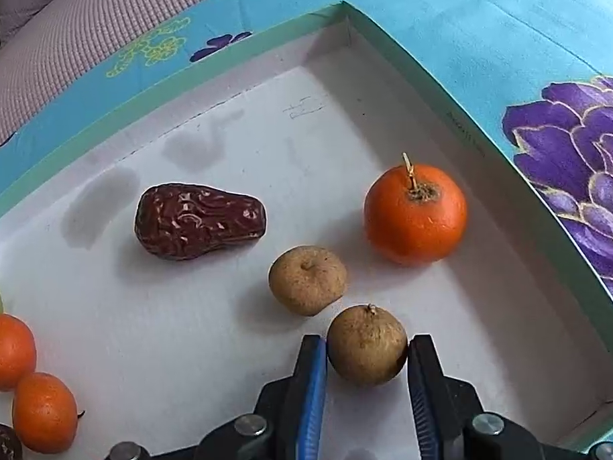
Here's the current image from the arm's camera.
If the dark date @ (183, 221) is struck on the side facing toward the small tan fruit @ (306, 279), which way does it get knocked from the camera's view, right or left?

left

Which way should the camera pan to bring the dark date to the centre of the view, right or left?

left

Would it be wrong to deny that the small tan fruit @ (306, 279) is to the right of the orange @ (45, 409), from the camera's perspective?

yes

If the goal is to get the orange @ (45, 409) nearer the photo's vertical midline, should I tap its left or right side?

left

In top-left-origin pixel coordinates, would checking whether the y of the orange @ (45, 409) exceeds the y of the dark date return true?

yes

